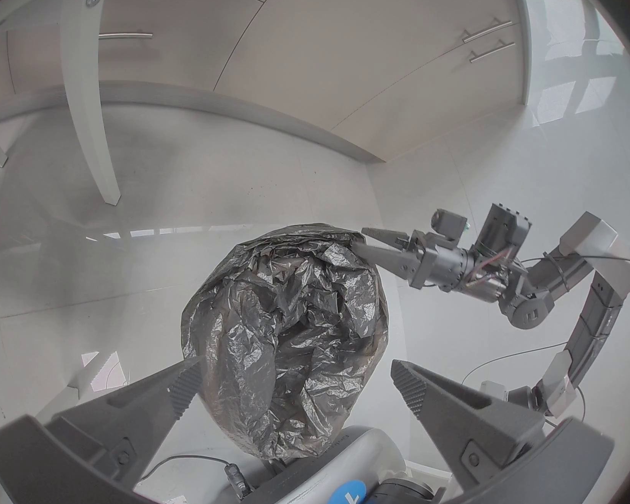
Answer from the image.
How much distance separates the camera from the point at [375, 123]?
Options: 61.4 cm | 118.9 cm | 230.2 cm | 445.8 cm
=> 61.4 cm
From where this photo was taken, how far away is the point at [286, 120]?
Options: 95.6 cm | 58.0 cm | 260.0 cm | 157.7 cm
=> 58.0 cm
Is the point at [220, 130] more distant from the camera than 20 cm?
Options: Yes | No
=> Yes
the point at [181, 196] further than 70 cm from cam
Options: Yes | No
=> No
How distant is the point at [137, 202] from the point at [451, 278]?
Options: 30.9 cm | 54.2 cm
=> 54.2 cm
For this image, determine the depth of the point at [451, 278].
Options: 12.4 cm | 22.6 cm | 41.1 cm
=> 22.6 cm
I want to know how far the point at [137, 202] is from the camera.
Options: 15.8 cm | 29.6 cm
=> 29.6 cm
